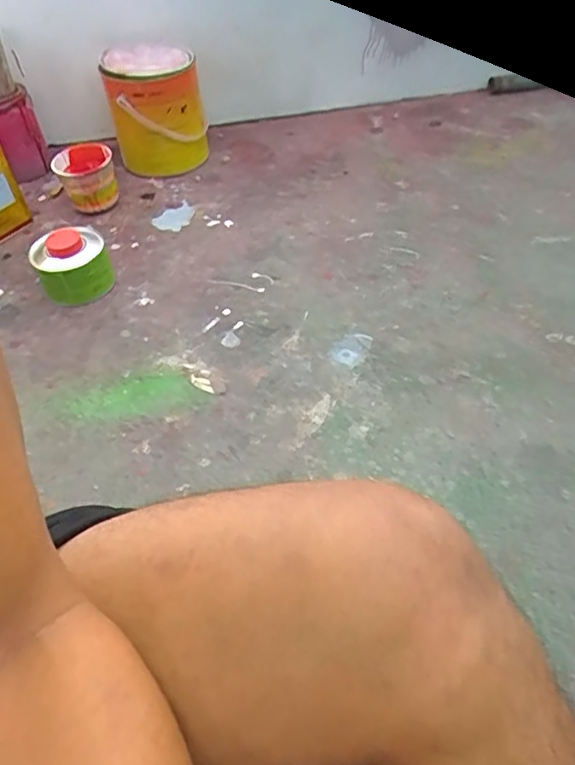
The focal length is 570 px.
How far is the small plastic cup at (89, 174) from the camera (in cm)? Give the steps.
Edges: (85, 142), (85, 214)
True size ≈ 11.8 cm
Apparent size = 214 - 142 = 72 px
Depth = focal length × true size / apparent size = 570 × 11.8 / 72 = 93.4 cm
